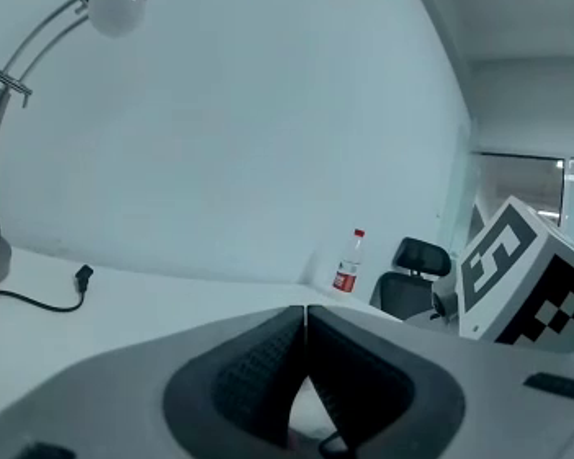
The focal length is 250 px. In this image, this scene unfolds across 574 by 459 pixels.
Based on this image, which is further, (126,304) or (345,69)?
(345,69)

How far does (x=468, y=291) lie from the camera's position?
114 mm

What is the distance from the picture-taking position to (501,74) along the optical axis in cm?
173.2

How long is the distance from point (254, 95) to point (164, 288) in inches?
18.72

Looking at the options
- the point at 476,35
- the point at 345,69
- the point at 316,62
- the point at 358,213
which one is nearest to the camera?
the point at 316,62

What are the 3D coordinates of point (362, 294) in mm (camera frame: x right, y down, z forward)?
(342, 309, 1116)

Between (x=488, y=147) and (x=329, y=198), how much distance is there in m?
2.224

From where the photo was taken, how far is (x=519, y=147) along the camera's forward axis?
1699 mm

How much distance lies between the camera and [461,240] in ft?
6.564

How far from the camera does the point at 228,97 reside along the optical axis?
50.7 cm

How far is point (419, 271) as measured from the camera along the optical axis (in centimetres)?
131.4

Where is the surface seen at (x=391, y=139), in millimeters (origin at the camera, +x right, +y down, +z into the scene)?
(458, -385, 969)

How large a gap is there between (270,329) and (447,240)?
2160 mm

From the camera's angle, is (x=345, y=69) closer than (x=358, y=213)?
Yes

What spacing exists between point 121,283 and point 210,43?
0.521 metres

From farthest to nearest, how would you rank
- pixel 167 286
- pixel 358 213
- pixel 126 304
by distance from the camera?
pixel 358 213 → pixel 167 286 → pixel 126 304

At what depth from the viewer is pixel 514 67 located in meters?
1.627

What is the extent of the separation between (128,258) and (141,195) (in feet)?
0.448

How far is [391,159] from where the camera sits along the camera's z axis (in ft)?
3.283

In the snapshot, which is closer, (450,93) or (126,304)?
(126,304)

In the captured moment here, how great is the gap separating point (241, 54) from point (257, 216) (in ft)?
1.341

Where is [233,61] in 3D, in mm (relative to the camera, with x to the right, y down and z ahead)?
(-132, -385, 484)

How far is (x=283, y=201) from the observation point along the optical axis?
0.690 meters
